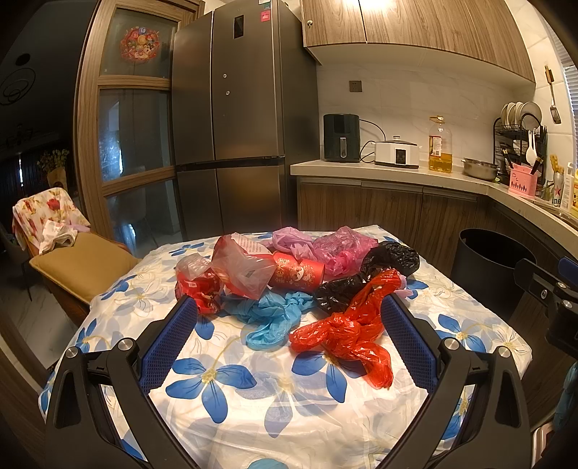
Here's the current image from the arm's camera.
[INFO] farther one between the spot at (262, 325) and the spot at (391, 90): the spot at (391, 90)
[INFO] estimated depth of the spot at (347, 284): 11.3 inches
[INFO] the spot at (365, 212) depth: 39.4 inches
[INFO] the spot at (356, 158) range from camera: 47.9 inches
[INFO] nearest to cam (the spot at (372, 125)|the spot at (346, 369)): the spot at (346, 369)
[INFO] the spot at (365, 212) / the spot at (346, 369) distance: 34.2 inches
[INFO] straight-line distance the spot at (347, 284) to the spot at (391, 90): 58.1 inches
